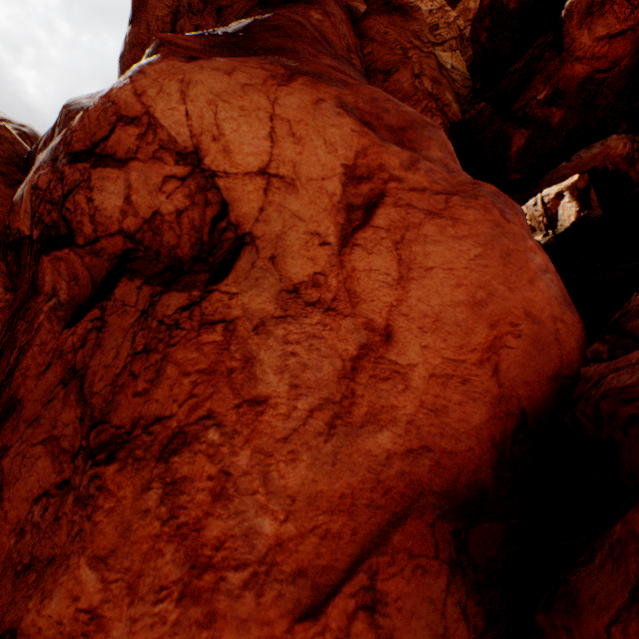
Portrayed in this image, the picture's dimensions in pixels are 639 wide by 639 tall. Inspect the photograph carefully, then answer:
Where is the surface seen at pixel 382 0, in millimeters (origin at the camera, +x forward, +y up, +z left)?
(20609, 20577, -4090)

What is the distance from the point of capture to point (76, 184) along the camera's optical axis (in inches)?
306

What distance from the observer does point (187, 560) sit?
451cm

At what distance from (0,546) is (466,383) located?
8.88m

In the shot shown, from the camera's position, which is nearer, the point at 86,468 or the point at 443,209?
the point at 86,468

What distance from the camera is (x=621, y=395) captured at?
4871 mm

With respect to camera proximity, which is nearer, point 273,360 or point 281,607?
point 281,607

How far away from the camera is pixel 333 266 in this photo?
21.5 ft

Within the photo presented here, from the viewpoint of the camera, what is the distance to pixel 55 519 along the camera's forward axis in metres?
5.19

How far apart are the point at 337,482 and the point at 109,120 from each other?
31.5 feet

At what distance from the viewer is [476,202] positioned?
8281mm

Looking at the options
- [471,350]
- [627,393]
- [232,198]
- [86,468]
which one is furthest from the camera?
[232,198]

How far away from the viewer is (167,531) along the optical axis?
4.68m

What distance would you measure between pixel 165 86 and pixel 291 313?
260 inches

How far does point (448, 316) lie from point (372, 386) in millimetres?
2301

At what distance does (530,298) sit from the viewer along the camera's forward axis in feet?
24.9

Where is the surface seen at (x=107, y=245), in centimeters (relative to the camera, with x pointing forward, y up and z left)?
(756, 176, 502)

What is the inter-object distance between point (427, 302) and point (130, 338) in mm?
6199

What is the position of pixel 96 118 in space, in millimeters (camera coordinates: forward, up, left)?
(7945, 5003, 5549)

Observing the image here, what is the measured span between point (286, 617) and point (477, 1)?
35866 millimetres

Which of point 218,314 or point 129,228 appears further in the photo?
point 129,228

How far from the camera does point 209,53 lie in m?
9.33

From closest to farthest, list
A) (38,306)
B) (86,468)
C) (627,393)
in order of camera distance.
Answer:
(627,393) → (86,468) → (38,306)
